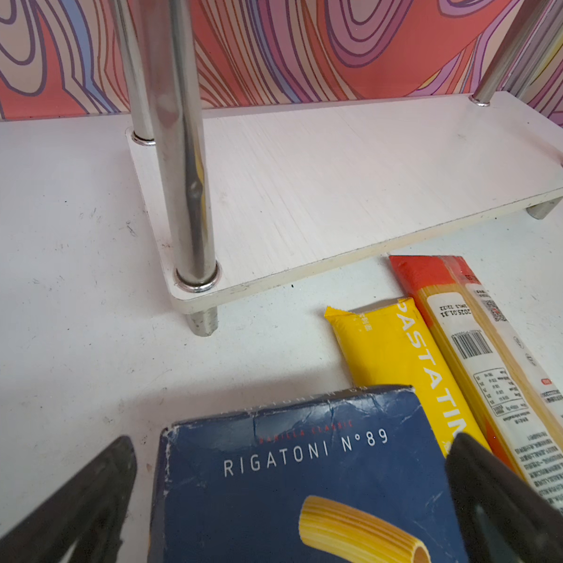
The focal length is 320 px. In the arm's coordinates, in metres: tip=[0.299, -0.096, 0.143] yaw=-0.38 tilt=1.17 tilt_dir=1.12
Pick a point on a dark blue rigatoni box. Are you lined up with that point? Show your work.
Dark blue rigatoni box: pixel (315, 479)
Spot straight below the gripper: (264, 494)
Offset right in the image ≈ 0.025 m
Offset up in the image ≈ 0.007 m
Image right, in the arm's axes = (cos(yaw), sin(yaw)) = (cos(-0.38), sin(-0.38)) = (0.929, -0.371)
Image up, in the arm's axes = (-sin(yaw), cos(yaw)) = (0.371, 0.929)
Move = offset right * image right + offset up * image up = 0.025 * (0.929, -0.371) + 0.007 * (0.371, 0.929) = (0.026, -0.003) m
New position = tip + move = (0.299, -0.096) + (0.026, -0.003) = (0.325, -0.099) m
Distance to move = sqrt(0.026^2 + (-0.003)^2) = 0.026 m
Lined up (within 0.02 m)? 0.026 >= 0.02, so no
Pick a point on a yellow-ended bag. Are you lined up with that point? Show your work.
Yellow-ended bag: pixel (384, 338)
Spot straight below the gripper: (264, 494)
Offset right in the image ≈ 0.095 m
Offset up in the image ≈ 0.102 m
Image right, in the arm's axes = (cos(yaw), sin(yaw)) = (cos(-0.38), sin(-0.38)) = (0.929, -0.371)
Image up, in the arm's axes = (-sin(yaw), cos(yaw)) = (0.371, 0.929)
Move = offset right * image right + offset up * image up = 0.095 * (0.929, -0.371) + 0.102 * (0.371, 0.929) = (0.126, 0.060) m
New position = tip + move = (0.299, -0.096) + (0.126, 0.060) = (0.425, -0.036) m
Distance to move = sqrt(0.126^2 + 0.060^2) = 0.140 m
Lined up (within 0.02 m)? 0.140 >= 0.02, so no
